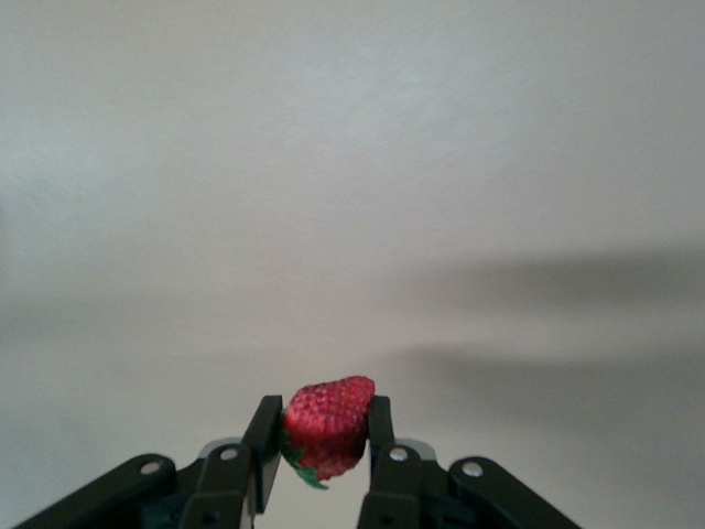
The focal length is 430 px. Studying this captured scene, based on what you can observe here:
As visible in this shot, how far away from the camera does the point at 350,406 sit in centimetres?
14.0

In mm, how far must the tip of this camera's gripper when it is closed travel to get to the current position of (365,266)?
113

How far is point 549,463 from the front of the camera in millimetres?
248

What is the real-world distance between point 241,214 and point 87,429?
24.2 centimetres

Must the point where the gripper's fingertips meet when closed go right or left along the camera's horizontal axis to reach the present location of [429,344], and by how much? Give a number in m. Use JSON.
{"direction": "right", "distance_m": 0.055}

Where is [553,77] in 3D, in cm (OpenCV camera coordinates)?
(9.9, -9.4, 21.2)

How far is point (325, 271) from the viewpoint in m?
0.266

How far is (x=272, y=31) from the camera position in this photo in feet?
0.817

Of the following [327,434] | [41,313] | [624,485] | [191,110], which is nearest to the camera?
[327,434]

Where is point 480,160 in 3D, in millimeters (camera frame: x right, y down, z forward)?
(67, -57, 228)

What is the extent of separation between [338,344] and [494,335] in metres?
0.095

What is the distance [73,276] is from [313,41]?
25.5 centimetres

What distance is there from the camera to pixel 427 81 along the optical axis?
229 mm

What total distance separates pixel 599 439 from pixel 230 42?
0.317 m

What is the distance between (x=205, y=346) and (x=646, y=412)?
0.276m

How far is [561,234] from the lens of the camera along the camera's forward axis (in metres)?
0.224

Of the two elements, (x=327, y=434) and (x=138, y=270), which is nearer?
(x=327, y=434)

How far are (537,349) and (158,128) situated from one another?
276 millimetres

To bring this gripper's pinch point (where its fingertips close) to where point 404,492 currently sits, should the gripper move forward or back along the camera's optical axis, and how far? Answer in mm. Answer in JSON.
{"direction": "back", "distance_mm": 64}

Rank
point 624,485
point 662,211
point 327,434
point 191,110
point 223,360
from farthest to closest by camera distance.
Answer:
1. point 223,360
2. point 191,110
3. point 624,485
4. point 662,211
5. point 327,434

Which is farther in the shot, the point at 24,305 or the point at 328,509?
the point at 24,305

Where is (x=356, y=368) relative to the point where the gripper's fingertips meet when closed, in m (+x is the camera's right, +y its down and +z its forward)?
(0.011, 0.005, 0.107)

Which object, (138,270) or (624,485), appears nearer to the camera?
(624,485)

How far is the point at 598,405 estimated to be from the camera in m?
0.234

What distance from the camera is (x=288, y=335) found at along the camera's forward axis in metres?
0.282

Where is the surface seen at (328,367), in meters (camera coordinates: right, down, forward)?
(-0.017, 0.066, 0.276)

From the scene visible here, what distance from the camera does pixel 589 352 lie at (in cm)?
23.0
